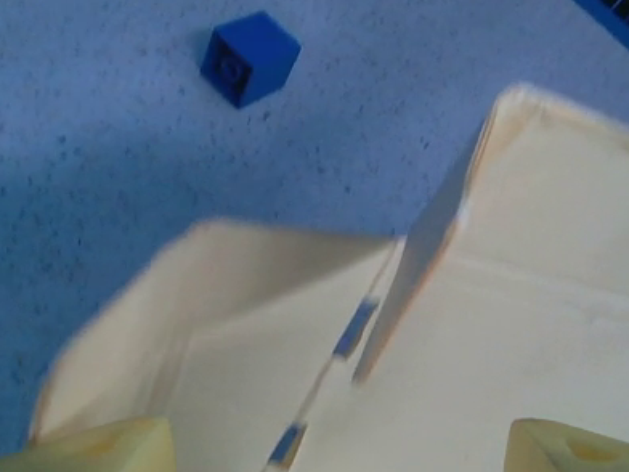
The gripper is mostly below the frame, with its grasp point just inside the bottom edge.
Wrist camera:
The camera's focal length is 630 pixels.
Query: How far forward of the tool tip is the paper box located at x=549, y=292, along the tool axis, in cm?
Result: That'd be 5.0 centimeters.
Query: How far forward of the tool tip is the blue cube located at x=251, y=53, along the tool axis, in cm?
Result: That'd be 25.9 centimeters.
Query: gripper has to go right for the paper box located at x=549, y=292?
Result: Yes.
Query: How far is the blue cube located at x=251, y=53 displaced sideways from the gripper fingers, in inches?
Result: Roughly 1.9 inches left for the blue cube located at x=251, y=53.
